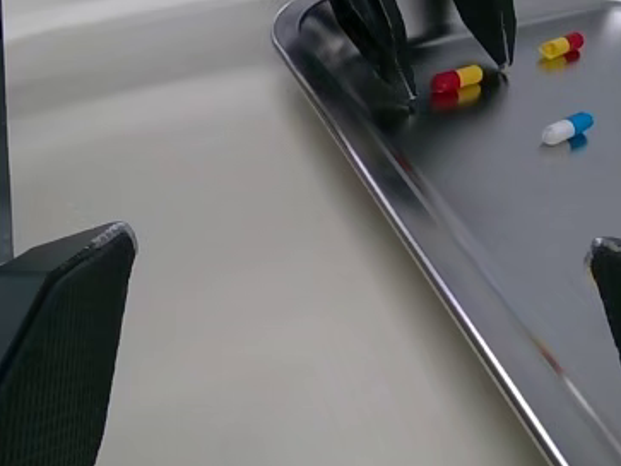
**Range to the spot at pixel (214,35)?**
Roughly 12.0 in.

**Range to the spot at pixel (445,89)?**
Roughly 10.3 in.

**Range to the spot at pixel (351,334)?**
Roughly 6.9 in.

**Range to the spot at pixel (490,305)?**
Roughly 6.2 in.

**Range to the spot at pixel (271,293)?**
Roughly 7.4 in.

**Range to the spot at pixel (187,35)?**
Roughly 12.1 in.

